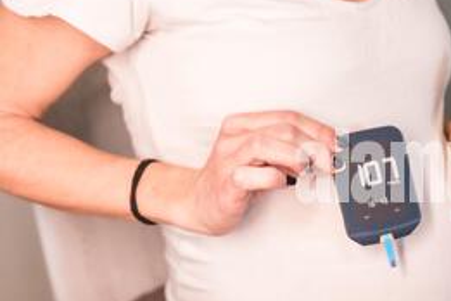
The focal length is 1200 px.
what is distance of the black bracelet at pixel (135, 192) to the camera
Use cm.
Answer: Around 128 cm
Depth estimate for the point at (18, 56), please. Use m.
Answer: Around 1.26 m
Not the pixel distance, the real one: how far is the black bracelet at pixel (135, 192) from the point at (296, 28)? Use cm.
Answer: Around 25 cm
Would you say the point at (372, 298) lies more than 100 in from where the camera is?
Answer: No
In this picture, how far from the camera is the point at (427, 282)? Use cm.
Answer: Around 139 cm
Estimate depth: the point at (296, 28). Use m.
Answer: Around 1.31 m
